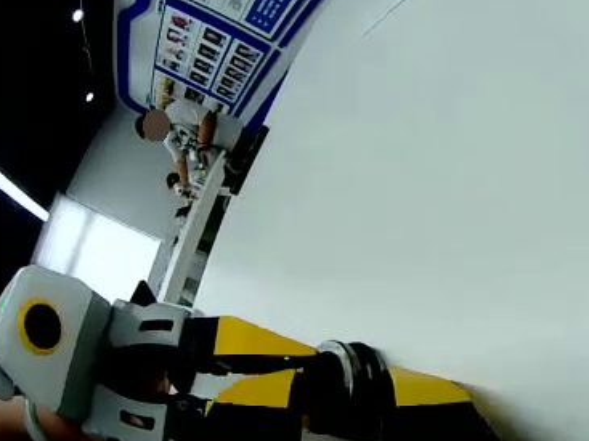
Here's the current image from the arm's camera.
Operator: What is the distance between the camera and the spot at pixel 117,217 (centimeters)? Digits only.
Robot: 414.1
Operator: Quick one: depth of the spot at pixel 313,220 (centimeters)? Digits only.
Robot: 26.1
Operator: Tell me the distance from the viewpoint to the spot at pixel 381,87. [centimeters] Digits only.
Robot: 25.2
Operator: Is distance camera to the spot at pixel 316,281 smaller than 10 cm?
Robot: nope
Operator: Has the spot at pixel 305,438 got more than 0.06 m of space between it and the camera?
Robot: yep
